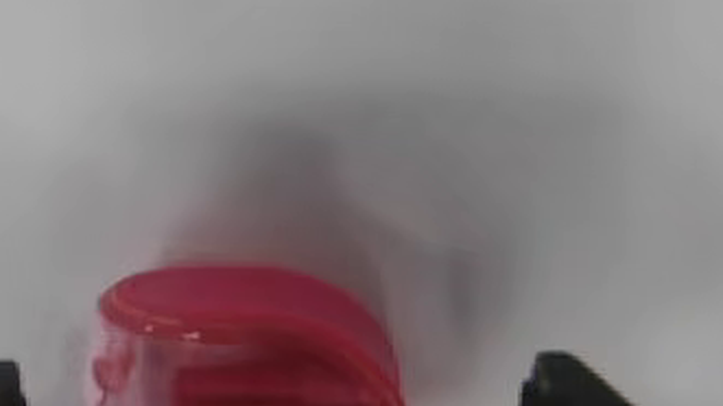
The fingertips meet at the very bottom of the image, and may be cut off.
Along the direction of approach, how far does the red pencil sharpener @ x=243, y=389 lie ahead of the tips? 0.7 cm
